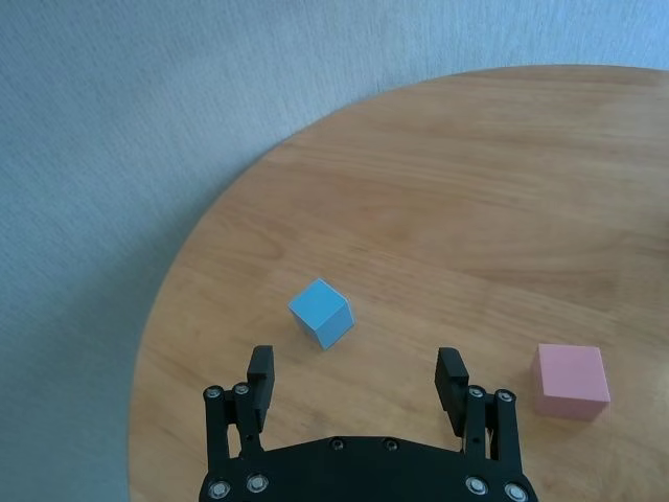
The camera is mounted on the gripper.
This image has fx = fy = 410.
the point at (258, 484) depth (from camera): 10.2 centimetres
excess range of the point at (81, 304) relative to the point at (139, 81): 9.7 centimetres
deeper object, the point at (607, 194) vs the point at (332, 314): the point at (607, 194)
real distance the point at (607, 194) to the point at (81, 304): 52.9 centimetres
depth to the point at (602, 282): 27.5 centimetres
camera depth of the point at (439, 341): 27.4 centimetres
Euclidean distance the point at (602, 282) to the point at (139, 81): 40.3 centimetres
